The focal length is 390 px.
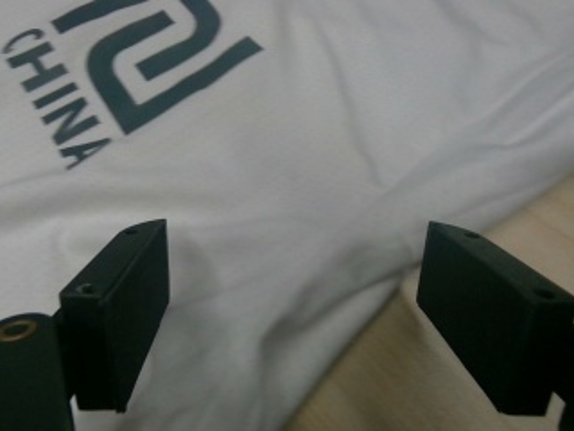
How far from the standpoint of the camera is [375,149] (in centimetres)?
12.7

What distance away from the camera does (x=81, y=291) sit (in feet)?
0.214

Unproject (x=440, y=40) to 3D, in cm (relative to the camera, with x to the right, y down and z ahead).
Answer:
(6.0, -6.8, 15.7)

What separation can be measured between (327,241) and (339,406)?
0.146ft

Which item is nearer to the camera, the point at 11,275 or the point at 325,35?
the point at 11,275

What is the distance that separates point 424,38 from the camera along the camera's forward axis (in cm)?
15.7

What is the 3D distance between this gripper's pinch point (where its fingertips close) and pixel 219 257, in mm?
20

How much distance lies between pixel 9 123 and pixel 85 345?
114 millimetres

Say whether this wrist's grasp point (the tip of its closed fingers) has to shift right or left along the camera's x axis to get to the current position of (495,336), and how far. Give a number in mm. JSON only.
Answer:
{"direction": "right", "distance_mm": 39}

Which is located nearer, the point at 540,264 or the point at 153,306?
the point at 153,306

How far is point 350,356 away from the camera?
9.5 centimetres

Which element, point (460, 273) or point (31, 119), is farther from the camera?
point (31, 119)

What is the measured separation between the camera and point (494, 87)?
14.9 centimetres

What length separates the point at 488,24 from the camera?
0.530 ft

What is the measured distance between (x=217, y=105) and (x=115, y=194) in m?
0.047

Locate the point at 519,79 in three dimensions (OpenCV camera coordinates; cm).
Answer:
(8.5, -5.0, 15.0)

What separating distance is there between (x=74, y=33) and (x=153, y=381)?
0.462 feet

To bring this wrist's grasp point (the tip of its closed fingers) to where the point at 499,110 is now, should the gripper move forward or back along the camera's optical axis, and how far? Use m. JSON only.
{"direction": "forward", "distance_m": 0.032}

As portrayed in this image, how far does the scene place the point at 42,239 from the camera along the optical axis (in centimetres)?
10.3

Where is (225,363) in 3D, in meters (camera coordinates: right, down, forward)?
(-0.015, 0.035, 0.091)

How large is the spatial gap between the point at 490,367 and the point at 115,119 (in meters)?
0.129

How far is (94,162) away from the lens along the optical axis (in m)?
0.118

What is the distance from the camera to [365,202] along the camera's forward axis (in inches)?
4.60

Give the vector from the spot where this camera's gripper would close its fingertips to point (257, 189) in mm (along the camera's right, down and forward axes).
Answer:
(-9, -16, 7)

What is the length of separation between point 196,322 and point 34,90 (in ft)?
0.376
